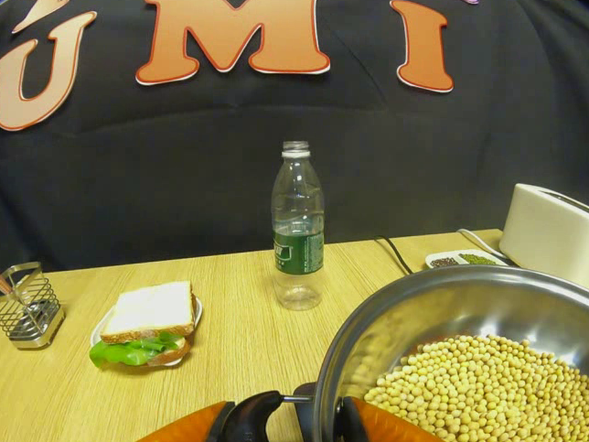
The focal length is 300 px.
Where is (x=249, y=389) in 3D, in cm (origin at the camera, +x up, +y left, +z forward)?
(-17.6, 4.2, 22.7)

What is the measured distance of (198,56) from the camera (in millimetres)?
435

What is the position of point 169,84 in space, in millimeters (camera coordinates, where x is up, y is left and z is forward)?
(291, 219, 447)

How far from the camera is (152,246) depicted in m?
0.571

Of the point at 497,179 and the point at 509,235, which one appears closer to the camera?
the point at 509,235

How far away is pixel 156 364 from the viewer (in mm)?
240

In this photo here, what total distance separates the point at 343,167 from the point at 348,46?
0.905ft

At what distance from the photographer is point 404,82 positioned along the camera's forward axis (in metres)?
0.489

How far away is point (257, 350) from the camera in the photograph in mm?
280

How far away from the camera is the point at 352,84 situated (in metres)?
0.481

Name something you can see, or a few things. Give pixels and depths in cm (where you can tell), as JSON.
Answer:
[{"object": "steel pot", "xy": [487, 303], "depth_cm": 19.0}, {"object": "plate", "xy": [198, 312]}, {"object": "wire holder", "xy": [21, 303]}, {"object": "water bottle", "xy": [297, 230]}]

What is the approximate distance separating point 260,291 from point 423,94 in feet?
1.711

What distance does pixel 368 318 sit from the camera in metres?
0.149

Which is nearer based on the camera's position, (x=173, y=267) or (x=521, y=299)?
(x=521, y=299)

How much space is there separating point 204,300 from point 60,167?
1.504ft

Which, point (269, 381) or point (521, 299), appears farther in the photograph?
point (269, 381)

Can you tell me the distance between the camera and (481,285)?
7.34 inches

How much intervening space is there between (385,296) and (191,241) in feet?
1.630
